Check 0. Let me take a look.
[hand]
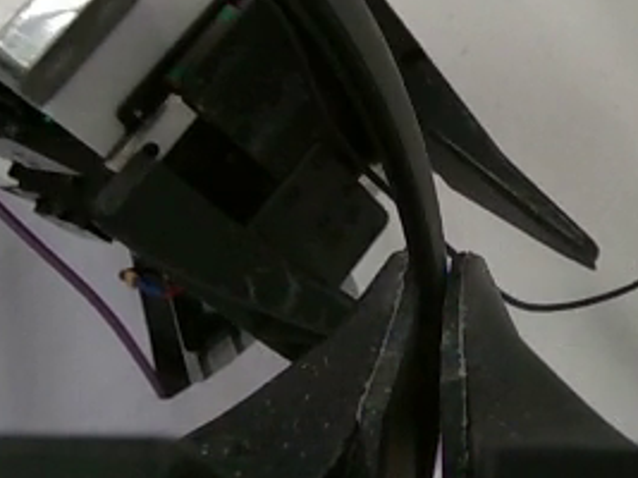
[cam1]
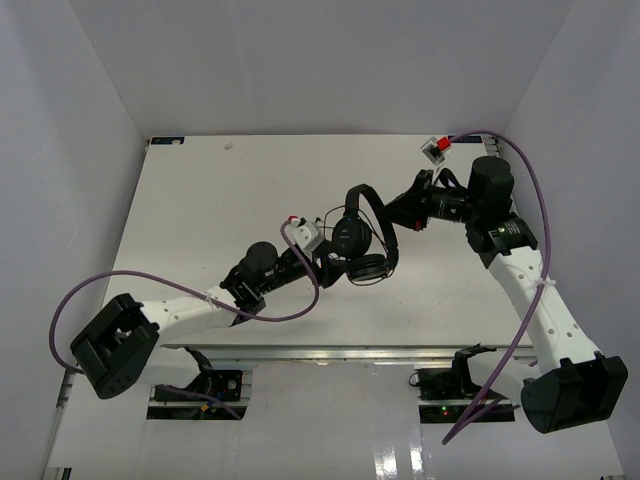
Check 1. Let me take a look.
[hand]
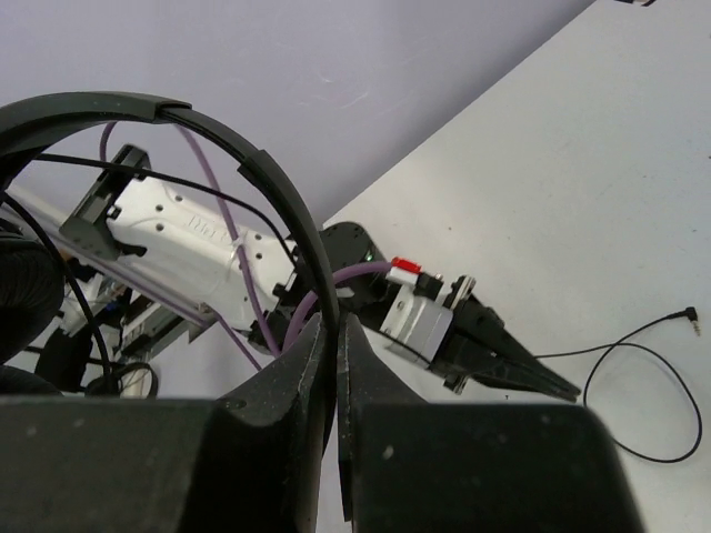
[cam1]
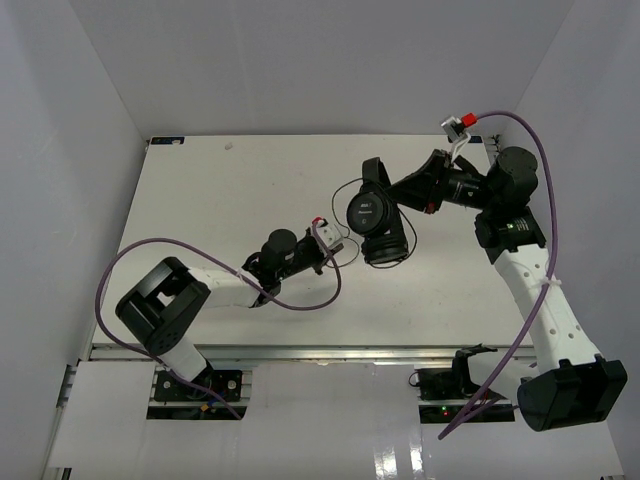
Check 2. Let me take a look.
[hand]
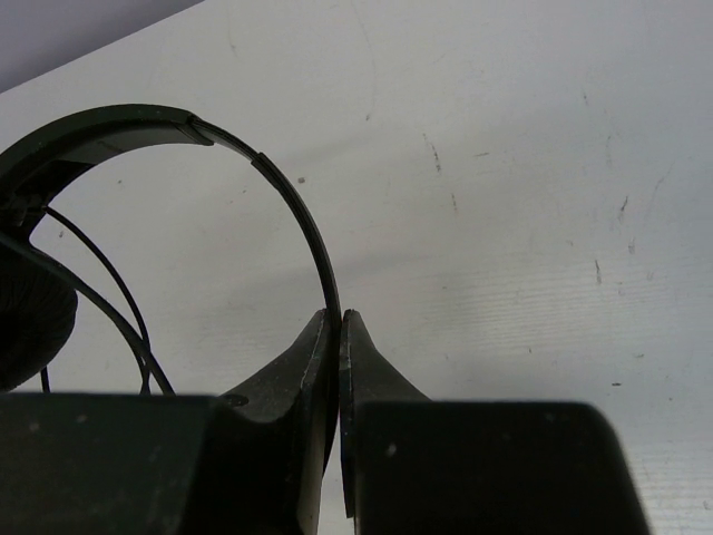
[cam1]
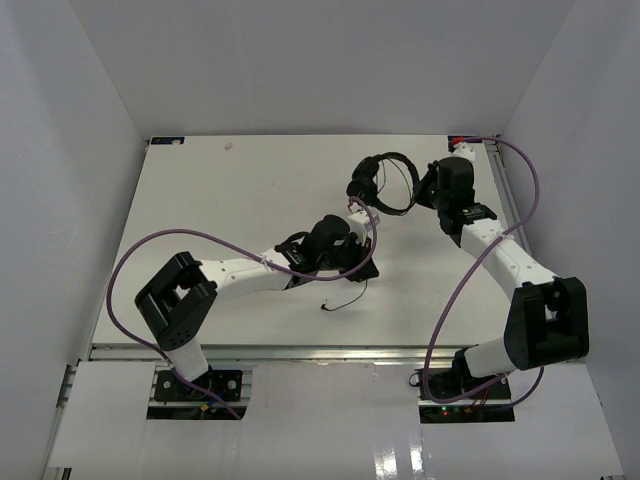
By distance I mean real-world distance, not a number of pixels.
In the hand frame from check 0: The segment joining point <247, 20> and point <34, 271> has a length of 0.594 m.
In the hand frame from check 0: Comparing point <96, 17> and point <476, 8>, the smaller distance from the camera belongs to point <96, 17>.
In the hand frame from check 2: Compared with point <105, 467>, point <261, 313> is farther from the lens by 0.326 m.
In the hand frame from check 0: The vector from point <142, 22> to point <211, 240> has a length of 0.060 m.
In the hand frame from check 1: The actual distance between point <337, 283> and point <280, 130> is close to 0.557 m.
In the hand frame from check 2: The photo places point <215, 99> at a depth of 0.409 m.
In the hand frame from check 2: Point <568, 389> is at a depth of 0.269 m.
